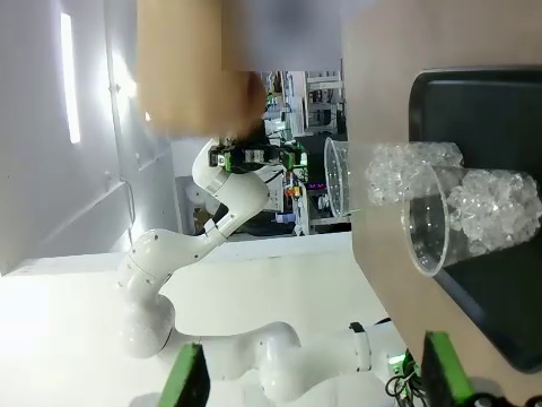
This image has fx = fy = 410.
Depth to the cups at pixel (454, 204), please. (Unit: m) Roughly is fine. The camera is 0.3 meters from the cups at pixel (454, 204).
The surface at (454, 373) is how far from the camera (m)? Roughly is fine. Somewhere near 0.1 meters.
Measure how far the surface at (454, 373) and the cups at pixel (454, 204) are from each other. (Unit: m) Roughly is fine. Estimated: 0.2 meters.
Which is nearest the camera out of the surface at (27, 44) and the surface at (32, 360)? The closer one is the surface at (32, 360).
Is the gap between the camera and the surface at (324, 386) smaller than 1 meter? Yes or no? No
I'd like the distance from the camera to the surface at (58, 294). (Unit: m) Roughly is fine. Roughly 1.8 meters from the viewpoint.
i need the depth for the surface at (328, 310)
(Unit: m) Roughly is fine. Maybe 2.0 meters.
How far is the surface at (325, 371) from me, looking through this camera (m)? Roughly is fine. Somewhere near 0.8 meters.
